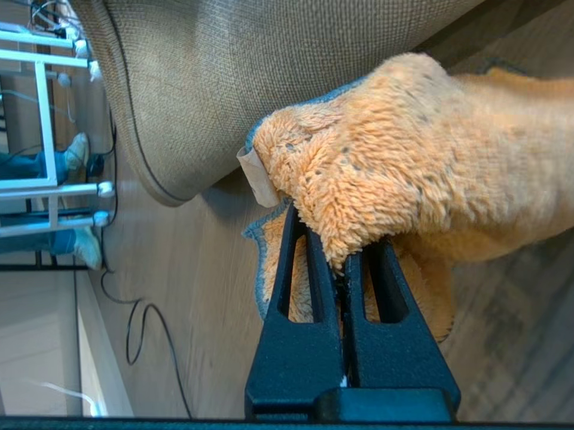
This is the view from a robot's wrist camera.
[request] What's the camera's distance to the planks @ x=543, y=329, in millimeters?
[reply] Around 236 mm.
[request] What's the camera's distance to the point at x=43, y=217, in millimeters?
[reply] Around 1280 mm.
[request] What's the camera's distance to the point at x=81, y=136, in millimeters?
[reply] Around 1505 mm.
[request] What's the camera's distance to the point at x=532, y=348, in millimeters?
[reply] Around 242 mm.
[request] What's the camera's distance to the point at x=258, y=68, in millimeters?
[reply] Around 257 mm.
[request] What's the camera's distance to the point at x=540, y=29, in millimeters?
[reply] Around 214 mm.
